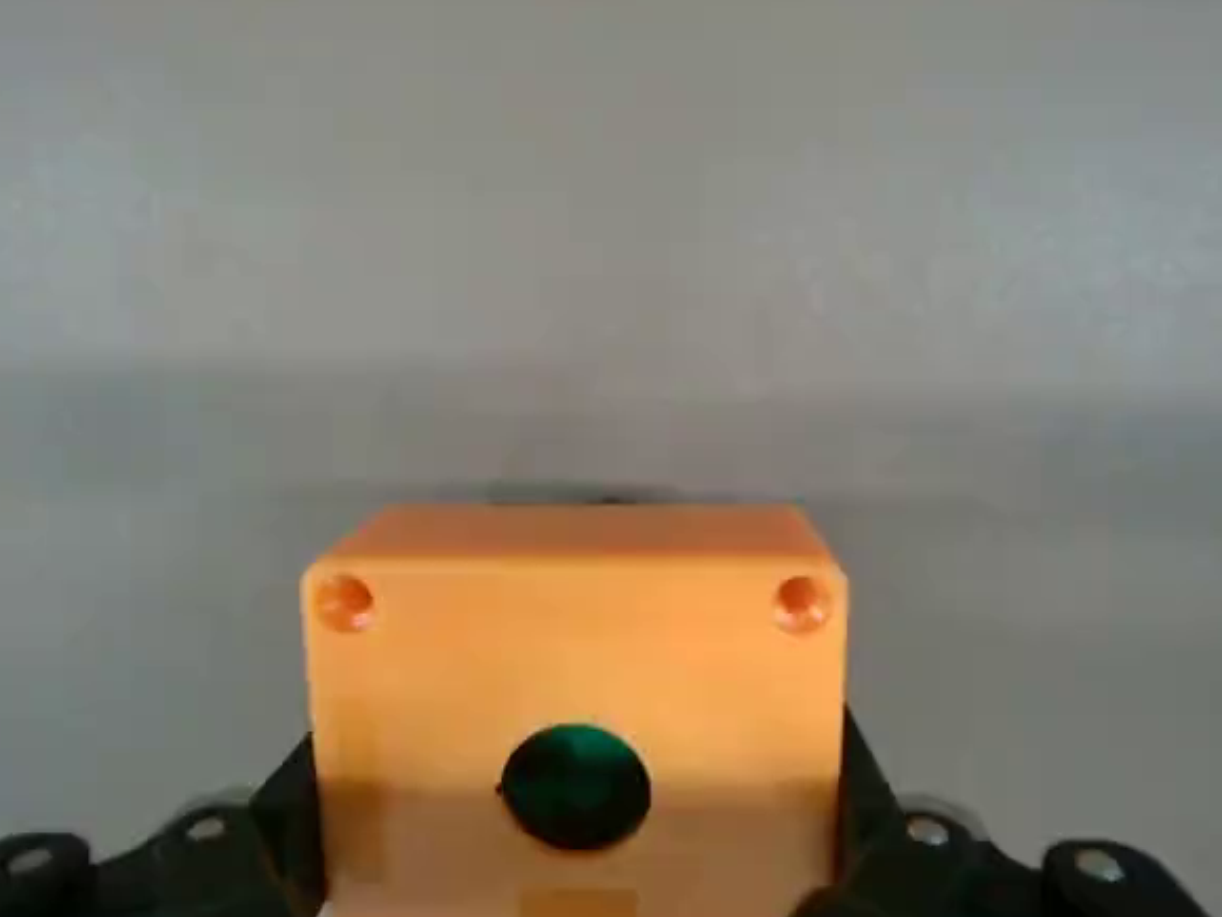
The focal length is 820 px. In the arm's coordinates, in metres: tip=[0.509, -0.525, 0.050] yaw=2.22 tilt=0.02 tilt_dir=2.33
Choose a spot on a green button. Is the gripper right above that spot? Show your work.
Green button: pixel (578, 785)
Spot straight below the gripper: (596, 721)
Gap right in the picture ≈ -0.001 m
Gap up in the picture ≈ 0.005 m (as if seen from straight overhead; perspective puts the point's pixel below the landing spot)
Picture right, in the arm's axes = (cos(yaw), sin(yaw)) = (cos(2.22), sin(2.22)) = (-0.605, 0.797)
Picture up, in the arm's axes = (-sin(yaw), cos(yaw)) = (-0.797, -0.605)
Move = gap right × picture right + gap up × picture up = -0.001 × (-0.605, 0.797) + 0.005 × (-0.797, -0.605) = (-0.003, -0.004) m
Goal = tip + move = (0.509, -0.525) + (-0.003, -0.004) = (0.506, -0.529) m
Distance to move = √((-0.003)² + (-0.004)²) = 0.005 m
Lined up (within 0.02 m)? 0.005 < 0.02, so yes
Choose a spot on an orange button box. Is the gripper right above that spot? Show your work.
Orange button box: pixel (574, 677)
Spot straight below the gripper: (596, 721)
Gap right in the picture ≈ -0.001 m
Gap up in the picture ≈ 0.022 m
Picture right, in the arm's axes = (cos(yaw), sin(yaw)) = (cos(2.22), sin(2.22)) = (-0.605, 0.797)
Picture up, in the arm's axes = (-sin(yaw), cos(yaw)) = (-0.797, -0.605)
Move = gap right × picture right + gap up × picture up = -0.001 × (-0.605, 0.797) + 0.022 × (-0.797, -0.605) = (-0.017, -0.014) m
Goal = tip + move = (0.509, -0.525) + (-0.017, -0.014) = (0.492, -0.539) m
Distance to move = √((-0.017)² + (-0.014)²) = 0.022 m
Lined up (within 0.02 m)? 0.022 ≥ 0.02, so no
